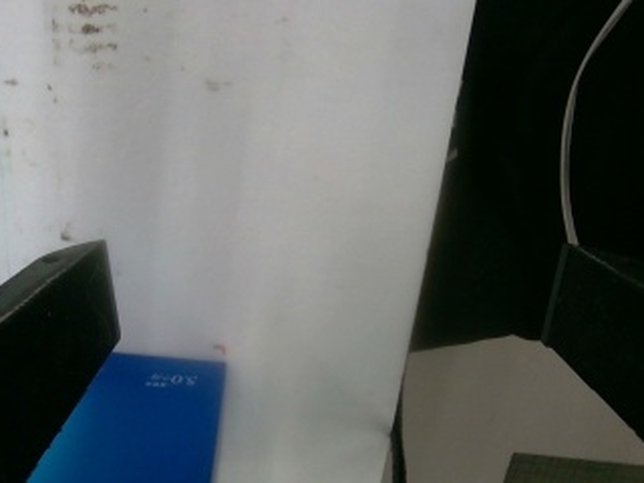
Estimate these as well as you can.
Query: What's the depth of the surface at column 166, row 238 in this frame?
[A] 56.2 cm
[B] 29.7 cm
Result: [B] 29.7 cm
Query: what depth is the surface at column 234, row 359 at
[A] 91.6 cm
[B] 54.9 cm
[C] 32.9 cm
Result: [C] 32.9 cm
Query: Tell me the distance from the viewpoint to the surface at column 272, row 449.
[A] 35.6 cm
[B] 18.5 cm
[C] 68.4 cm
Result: [A] 35.6 cm
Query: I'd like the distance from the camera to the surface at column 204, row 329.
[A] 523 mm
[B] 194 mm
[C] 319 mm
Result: [C] 319 mm
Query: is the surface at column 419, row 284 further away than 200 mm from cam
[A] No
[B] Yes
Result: [B] Yes
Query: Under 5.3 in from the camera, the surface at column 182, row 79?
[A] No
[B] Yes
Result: [A] No
